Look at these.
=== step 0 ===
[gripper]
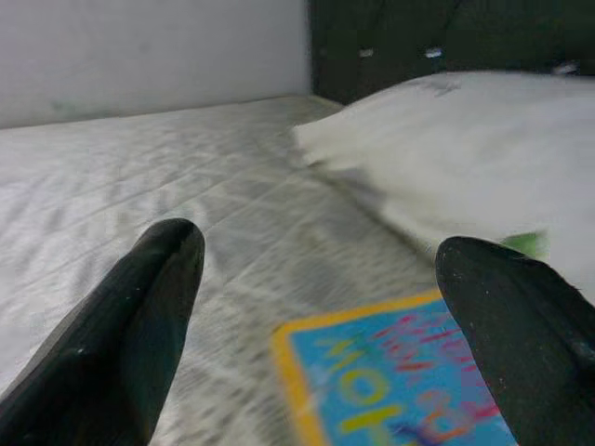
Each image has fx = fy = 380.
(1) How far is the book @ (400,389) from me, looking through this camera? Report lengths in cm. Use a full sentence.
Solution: In camera coordinates, the book @ (400,389) has a depth of 27.2cm.
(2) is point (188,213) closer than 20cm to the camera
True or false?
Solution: false
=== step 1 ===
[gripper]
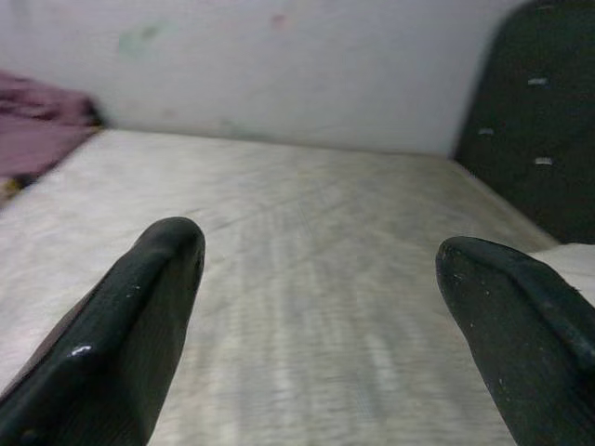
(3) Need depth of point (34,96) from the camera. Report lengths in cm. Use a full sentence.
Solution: From the lens, point (34,96) is about 110.3cm away.
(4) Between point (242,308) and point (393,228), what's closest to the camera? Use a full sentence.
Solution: In the comparison between point (242,308) and point (393,228), the closer to the camera is point (242,308).
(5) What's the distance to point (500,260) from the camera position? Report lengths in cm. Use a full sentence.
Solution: The depth at point (500,260) is 8.1cm.
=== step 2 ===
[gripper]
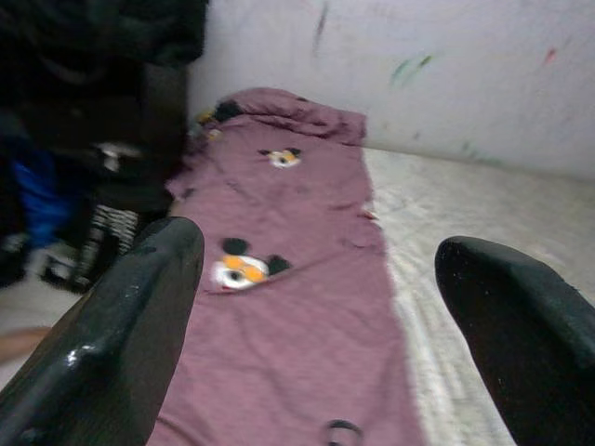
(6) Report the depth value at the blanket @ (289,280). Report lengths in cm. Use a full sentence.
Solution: The blanket @ (289,280) lies at roughly 65.2cm from the camera.
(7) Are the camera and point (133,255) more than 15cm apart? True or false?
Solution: false
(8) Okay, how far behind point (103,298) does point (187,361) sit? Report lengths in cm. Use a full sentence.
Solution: The depth gap between point (103,298) and the farther point (187,361) is 42.0cm.
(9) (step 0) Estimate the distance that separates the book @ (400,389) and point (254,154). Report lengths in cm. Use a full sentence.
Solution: The straight-line distance between the book @ (400,389) and point (254,154) is 60.5cm.
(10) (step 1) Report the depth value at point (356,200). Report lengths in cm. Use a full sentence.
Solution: The distance from the camera to point (356,200) is 101.3cm.
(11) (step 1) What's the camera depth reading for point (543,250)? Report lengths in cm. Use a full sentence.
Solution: Looking through the camera, point (543,250) is about 91.0cm away.
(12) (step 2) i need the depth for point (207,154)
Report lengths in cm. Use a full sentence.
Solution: The camera's distance to point (207,154) comes out to 103.6cm.
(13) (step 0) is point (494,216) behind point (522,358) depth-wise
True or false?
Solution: true
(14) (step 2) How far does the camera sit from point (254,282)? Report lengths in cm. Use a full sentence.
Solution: Point (254,282) has a depth from the camera of 64.1cm.
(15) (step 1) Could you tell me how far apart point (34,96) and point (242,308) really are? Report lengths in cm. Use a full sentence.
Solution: In the real scene, point (34,96) and point (242,308) are separated by 98.6cm, point to point.
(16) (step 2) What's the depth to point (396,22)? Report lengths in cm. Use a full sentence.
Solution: The camera's distance to point (396,22) comes out to 115.0cm.
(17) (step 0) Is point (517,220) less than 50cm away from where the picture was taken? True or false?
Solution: true
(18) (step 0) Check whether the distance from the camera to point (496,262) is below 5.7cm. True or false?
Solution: false
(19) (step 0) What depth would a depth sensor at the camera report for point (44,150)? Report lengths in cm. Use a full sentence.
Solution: The distance between the lens and point (44,150) is 90.9cm.
